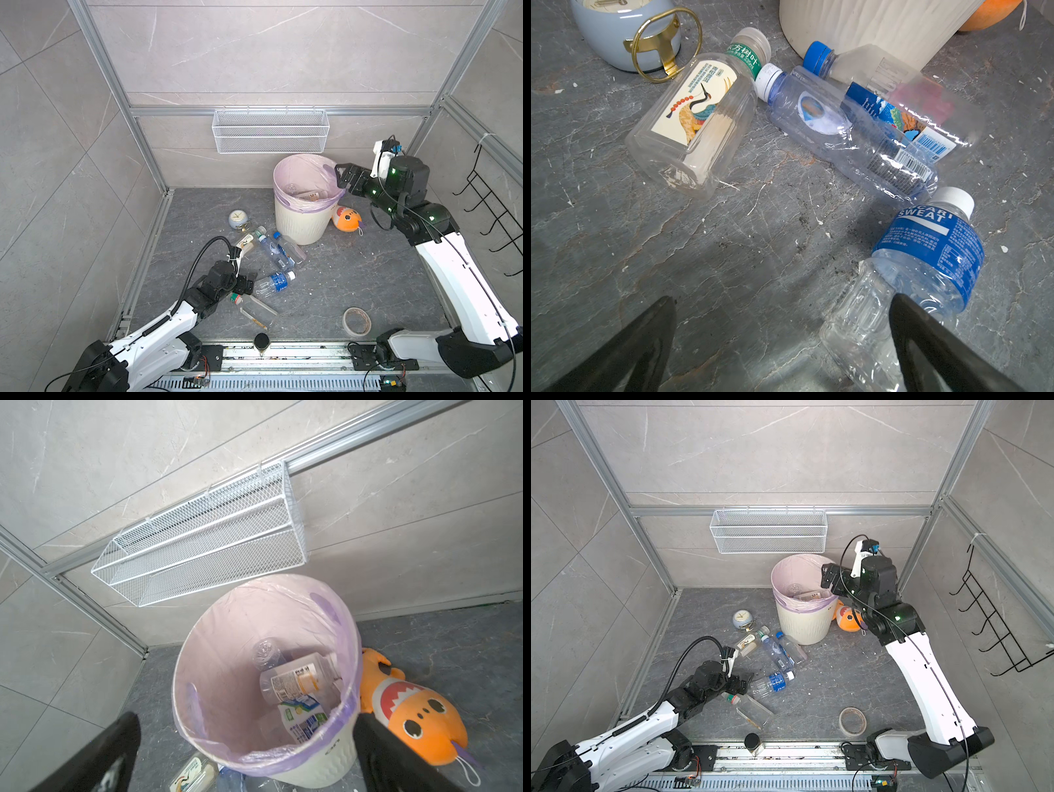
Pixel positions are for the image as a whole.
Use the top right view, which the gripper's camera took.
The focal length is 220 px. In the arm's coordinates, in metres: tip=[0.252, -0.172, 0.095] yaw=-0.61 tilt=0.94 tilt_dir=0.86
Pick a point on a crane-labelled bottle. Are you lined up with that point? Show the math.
Crane-labelled bottle: at (694, 118)
Spot straight below the gripper: (766, 308)
Error right in the image ≈ -0.058 m
Error up in the image ≈ 0.109 m
Image right, in the arm's axes = (cos(yaw), sin(yaw)) = (cos(-0.61), sin(-0.61)) = (0.820, -0.573)
Image up, in the arm's axes = (-sin(yaw), cos(yaw)) = (0.573, 0.820)
Move = error right × image right + error up × image up = -0.058 × (0.820, -0.573) + 0.109 × (0.573, 0.820) = (0.015, 0.123) m
Goal = tip + move = (0.252, -0.172) + (0.015, 0.123) = (0.267, -0.049) m
Distance to move = √(0.015² + 0.123²) = 0.124 m
Lined up (within 0.02 m)? 0.124 ≥ 0.02, so no
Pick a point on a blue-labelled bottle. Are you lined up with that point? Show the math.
Blue-labelled bottle: at (928, 258)
Spot straight below the gripper: (766, 308)
Error right in the image ≈ 0.098 m
Error up in the image ≈ 0.027 m
Image right, in the arm's axes = (cos(yaw), sin(yaw)) = (cos(-0.61), sin(-0.61)) = (0.820, -0.573)
Image up, in the arm's axes = (-sin(yaw), cos(yaw)) = (0.573, 0.820)
Move = error right × image right + error up × image up = 0.098 × (0.820, -0.573) + 0.027 × (0.573, 0.820) = (0.096, -0.034) m
Goal = tip + move = (0.252, -0.172) + (0.096, -0.034) = (0.348, -0.206) m
Distance to move = √(0.096² + (-0.034)²) = 0.102 m
Lined up (within 0.02 m)? 0.102 ≥ 0.02, so no
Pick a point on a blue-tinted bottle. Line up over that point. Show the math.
Blue-tinted bottle: at (843, 132)
Spot straight below the gripper: (766, 308)
Error right in the image ≈ 0.057 m
Error up in the image ≈ 0.123 m
Image right, in the arm's axes = (cos(yaw), sin(yaw)) = (cos(-0.61), sin(-0.61)) = (0.820, -0.573)
Image up, in the arm's axes = (-sin(yaw), cos(yaw)) = (0.573, 0.820)
Move = error right × image right + error up × image up = 0.057 × (0.820, -0.573) + 0.123 × (0.573, 0.820) = (0.117, 0.068) m
Goal = tip + move = (0.252, -0.172) + (0.117, 0.068) = (0.369, -0.104) m
Distance to move = √(0.117² + 0.068²) = 0.135 m
Already lined up (within 0.02 m)? 0.135 ≥ 0.02, so no
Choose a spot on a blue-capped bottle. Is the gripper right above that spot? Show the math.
Blue-capped bottle: at (877, 71)
Spot straight below the gripper: (766, 308)
Error right in the image ≈ 0.094 m
Error up in the image ≈ 0.184 m
Image right, in the arm's axes = (cos(yaw), sin(yaw)) = (cos(-0.61), sin(-0.61)) = (0.820, -0.573)
Image up, in the arm's axes = (-sin(yaw), cos(yaw)) = (0.573, 0.820)
Move = error right × image right + error up × image up = 0.094 × (0.820, -0.573) + 0.184 × (0.573, 0.820) = (0.183, 0.097) m
Goal = tip + move = (0.252, -0.172) + (0.183, 0.097) = (0.435, -0.075) m
Distance to move = √(0.183² + 0.097²) = 0.207 m
Lined up (within 0.02 m)? 0.207 ≥ 0.02, so no
